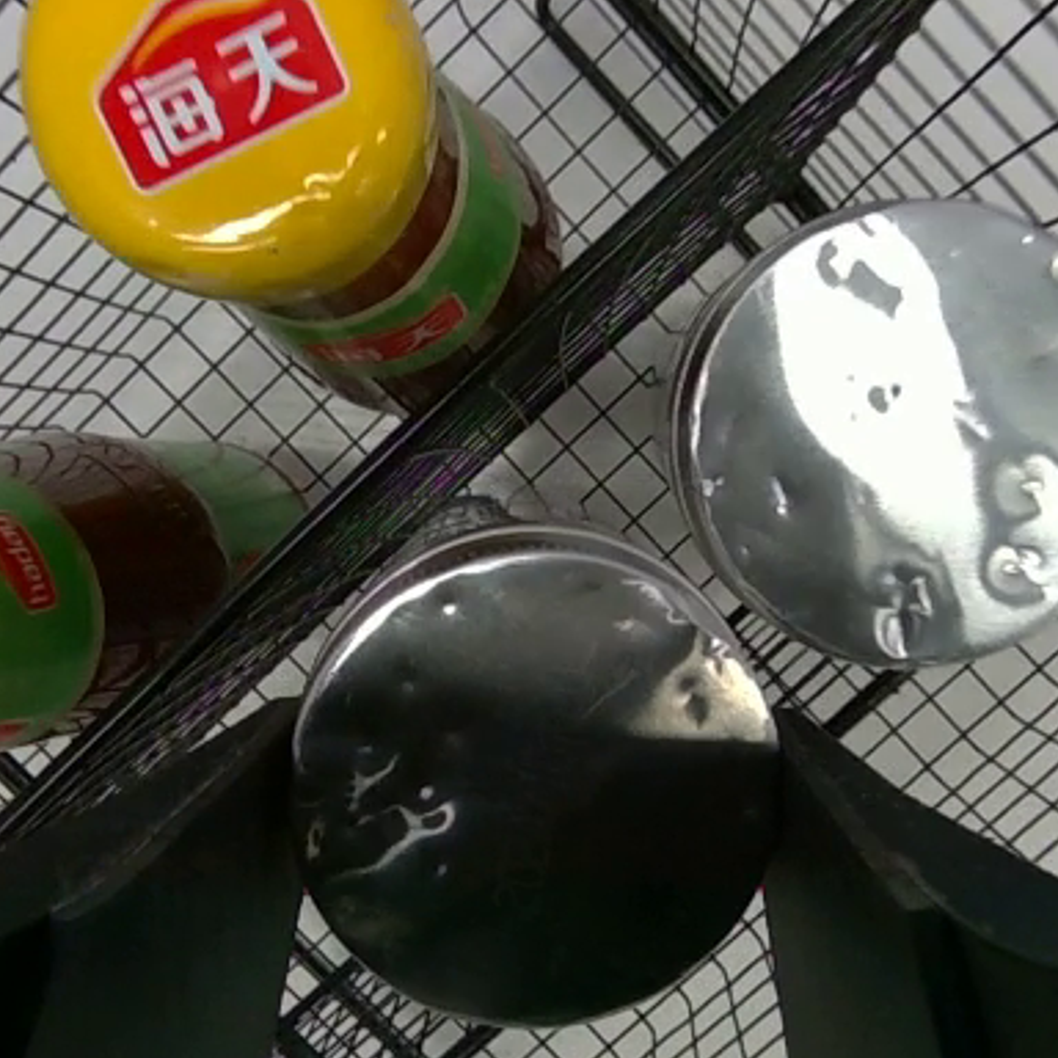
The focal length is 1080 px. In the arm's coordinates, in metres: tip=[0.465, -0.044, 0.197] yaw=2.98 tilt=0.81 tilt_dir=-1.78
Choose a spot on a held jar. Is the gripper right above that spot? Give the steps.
Held jar: pixel (535, 781)
Spot straight below the gripper: (538, 726)
Offset right in the picture ~ -0.001 m
Offset up in the picture ~ 0.000 m
Picture right, in the arm's axes = (cos(yaw), sin(yaw)) = (cos(2.98), sin(2.98)) = (-0.987, 0.161)
Picture up, in the arm's axes = (-sin(yaw), cos(yaw)) = (-0.161, -0.987)
Move = offset right * picture right + offset up * picture up = -0.001 * (-0.987, 0.161) + 0.000 * (-0.161, -0.987) = (0.001, 0.000) m
Goal = tip + move = (0.465, -0.044) + (0.001, 0.000) = (0.466, -0.044) m
Length of the move = sqrt(0.001**2 + 0.000**2) = 0.001 m
Lined up (within 0.02 m)? 0.001 < 0.02, so yes
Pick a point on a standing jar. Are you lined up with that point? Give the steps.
Standing jar: pixel (913, 431)
Spot straight below the gripper: (538, 726)
Offset right in the picture ~ 0.043 m
Offset up in the picture ~ 0.039 m
Picture right, in the arm's axes = (cos(yaw), sin(yaw)) = (cos(2.98), sin(2.98)) = (-0.987, 0.161)
Picture up, in the arm's axes = (-sin(yaw), cos(yaw)) = (-0.161, -0.987)
Move = offset right * picture right + offset up * picture up = 0.043 * (-0.987, 0.161) + 0.039 * (-0.161, -0.987) = (-0.049, -0.032) m
Goal = tip + move = (0.465, -0.044) + (-0.049, -0.032) = (0.416, -0.076) m
Length of the move = sqrt((-0.049)**2 + (-0.032)**2) = 0.059 m
Lined up (within 0.02 m)? 0.059 >= 0.02, so no
